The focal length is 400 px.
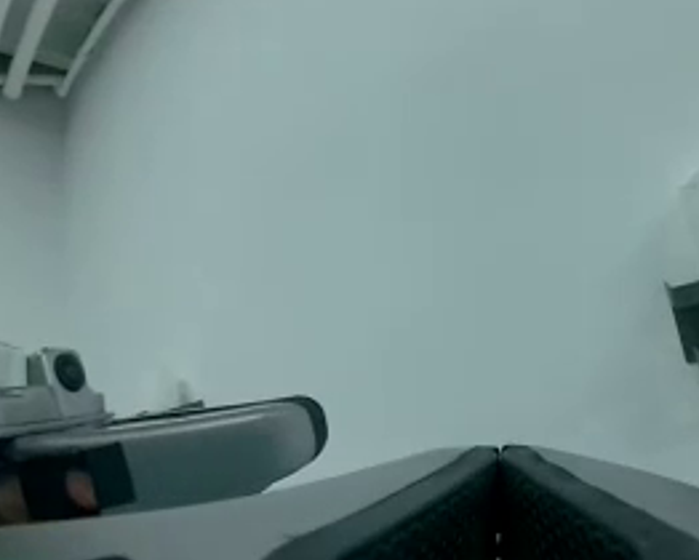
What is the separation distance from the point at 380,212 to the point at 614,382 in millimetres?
408

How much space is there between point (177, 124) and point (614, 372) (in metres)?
1.154

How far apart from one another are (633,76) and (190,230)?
3.161ft

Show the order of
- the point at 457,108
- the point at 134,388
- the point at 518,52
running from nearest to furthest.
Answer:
1. the point at 518,52
2. the point at 457,108
3. the point at 134,388

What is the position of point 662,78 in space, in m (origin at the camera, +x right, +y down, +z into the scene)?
(0.343, -0.237, 0.332)

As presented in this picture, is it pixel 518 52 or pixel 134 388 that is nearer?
pixel 518 52

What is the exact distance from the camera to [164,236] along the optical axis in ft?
3.636

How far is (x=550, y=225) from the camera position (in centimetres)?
43.7

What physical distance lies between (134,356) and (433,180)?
115.3 centimetres

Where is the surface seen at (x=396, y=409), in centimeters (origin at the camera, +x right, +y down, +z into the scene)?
(6.4, 19.7, 60.9)

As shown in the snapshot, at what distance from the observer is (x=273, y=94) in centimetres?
79.2

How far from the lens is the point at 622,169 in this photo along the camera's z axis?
37.3cm

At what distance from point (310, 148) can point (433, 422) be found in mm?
499

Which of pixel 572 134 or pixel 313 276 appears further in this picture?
pixel 313 276

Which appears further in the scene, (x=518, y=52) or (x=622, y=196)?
(x=518, y=52)

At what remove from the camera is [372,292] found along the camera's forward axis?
2.062 feet

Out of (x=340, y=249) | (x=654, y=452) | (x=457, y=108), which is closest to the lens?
(x=654, y=452)

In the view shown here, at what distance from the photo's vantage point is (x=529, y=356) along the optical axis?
0.463 m

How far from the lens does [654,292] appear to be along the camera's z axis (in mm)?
355

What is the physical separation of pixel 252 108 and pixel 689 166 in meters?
0.806

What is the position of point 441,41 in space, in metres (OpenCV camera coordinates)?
(0.117, -0.354, 0.533)

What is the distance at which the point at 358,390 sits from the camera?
2.162 feet

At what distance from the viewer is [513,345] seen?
47.6cm
